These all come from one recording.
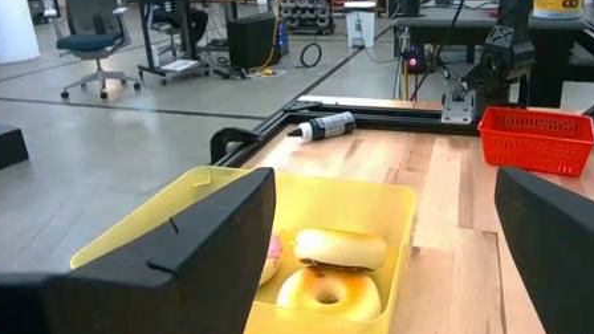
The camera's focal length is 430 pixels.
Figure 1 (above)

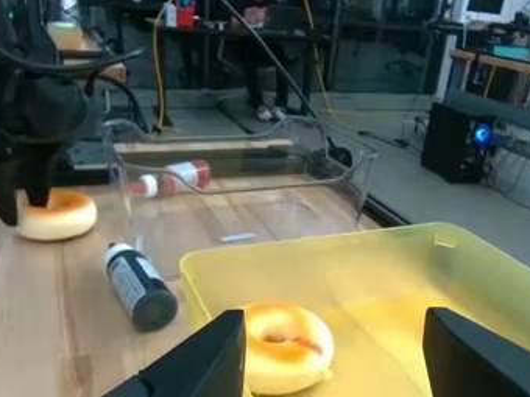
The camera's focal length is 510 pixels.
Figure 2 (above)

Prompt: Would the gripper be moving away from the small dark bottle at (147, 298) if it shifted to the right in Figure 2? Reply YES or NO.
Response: YES

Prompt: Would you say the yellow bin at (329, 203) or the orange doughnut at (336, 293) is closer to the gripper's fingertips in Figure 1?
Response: orange doughnut

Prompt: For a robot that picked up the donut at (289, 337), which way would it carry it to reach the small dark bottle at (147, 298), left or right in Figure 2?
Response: left

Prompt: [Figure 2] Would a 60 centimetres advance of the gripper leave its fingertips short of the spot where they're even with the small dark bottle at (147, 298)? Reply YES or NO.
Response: NO

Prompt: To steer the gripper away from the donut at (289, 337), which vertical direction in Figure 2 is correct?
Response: up

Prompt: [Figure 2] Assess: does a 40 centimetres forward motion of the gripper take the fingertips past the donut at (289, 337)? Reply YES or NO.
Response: YES

